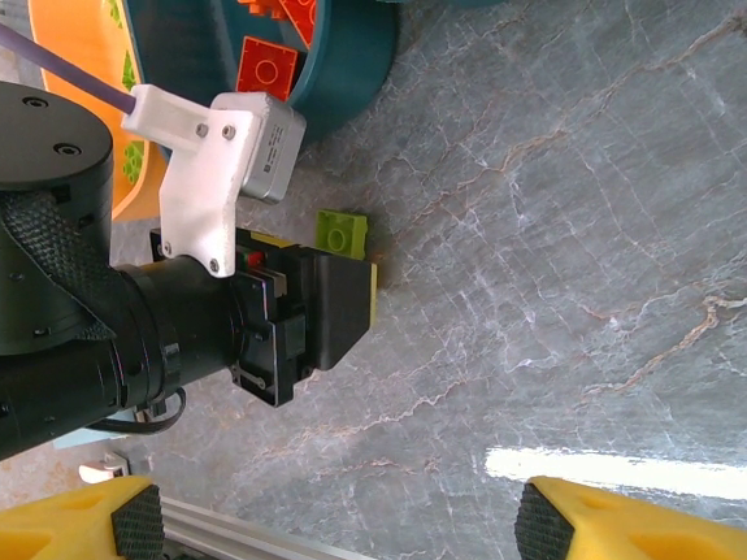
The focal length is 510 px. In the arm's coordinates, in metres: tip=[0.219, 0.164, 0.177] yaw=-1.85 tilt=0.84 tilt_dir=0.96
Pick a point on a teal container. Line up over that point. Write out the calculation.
Teal container: at (185, 39)
Going straight down, the gripper lands at: (633, 338)
Error right in the image ≈ -0.275 m
Error up in the image ≈ 0.160 m
Image right, in the arm's axes = (cos(yaw), sin(yaw)) = (cos(-1.85), sin(-1.85)) = (-0.276, -0.961)
Image up, in the arm's axes = (-sin(yaw), cos(yaw)) = (0.961, -0.276)
Move = error right × image right + error up × image up = -0.275 × (-0.276, -0.961) + 0.160 × (0.961, -0.276) = (0.230, 0.220) m
New position = tip + move = (0.219, 0.164) + (0.230, 0.220) = (0.449, 0.384) m
Length of the move = √(0.230² + 0.220²) = 0.318 m
Already lined up (within 0.02 m)? 0.318 ≥ 0.02, so no
